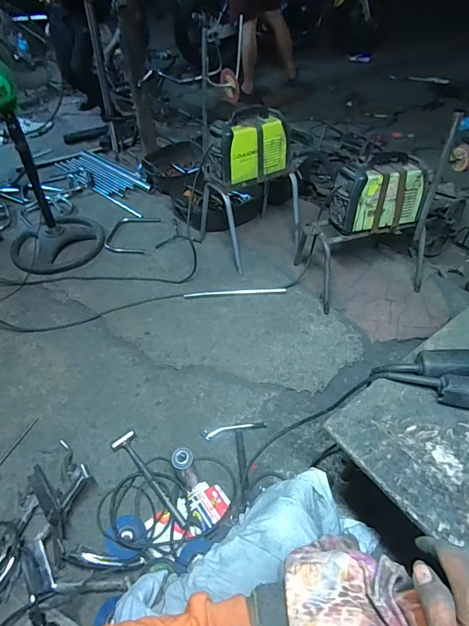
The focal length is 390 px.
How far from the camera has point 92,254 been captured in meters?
1.771

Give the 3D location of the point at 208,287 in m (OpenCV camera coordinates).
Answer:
(-0.105, -0.105, 1.609)

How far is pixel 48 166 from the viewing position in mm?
2403

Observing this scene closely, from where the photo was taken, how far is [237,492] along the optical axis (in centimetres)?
107.3

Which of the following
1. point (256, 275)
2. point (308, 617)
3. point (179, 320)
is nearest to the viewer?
point (308, 617)

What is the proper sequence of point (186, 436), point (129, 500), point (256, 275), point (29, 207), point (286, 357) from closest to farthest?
1. point (129, 500)
2. point (186, 436)
3. point (286, 357)
4. point (256, 275)
5. point (29, 207)

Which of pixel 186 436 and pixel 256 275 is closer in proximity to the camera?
pixel 186 436

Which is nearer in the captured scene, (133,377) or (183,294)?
(133,377)

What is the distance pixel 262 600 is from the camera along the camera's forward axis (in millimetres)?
376

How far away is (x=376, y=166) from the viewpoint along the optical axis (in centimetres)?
124.8

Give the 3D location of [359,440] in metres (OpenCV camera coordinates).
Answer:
(0.238, 0.242, 0.752)

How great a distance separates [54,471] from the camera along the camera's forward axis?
112.2cm

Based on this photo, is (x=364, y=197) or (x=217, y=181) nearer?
(x=364, y=197)

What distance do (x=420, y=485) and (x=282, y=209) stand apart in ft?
5.093

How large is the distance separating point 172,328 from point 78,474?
1.930ft

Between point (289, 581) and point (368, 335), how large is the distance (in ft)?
3.673

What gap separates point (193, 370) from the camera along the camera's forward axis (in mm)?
1361

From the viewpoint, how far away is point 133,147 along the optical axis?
92.03 inches

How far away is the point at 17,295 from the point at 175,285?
0.672 meters

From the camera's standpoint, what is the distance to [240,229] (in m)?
1.892

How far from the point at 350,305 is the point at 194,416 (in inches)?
28.37

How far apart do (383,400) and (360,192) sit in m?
0.704

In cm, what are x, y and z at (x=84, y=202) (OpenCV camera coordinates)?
(-80.1, -58.8, 209.9)
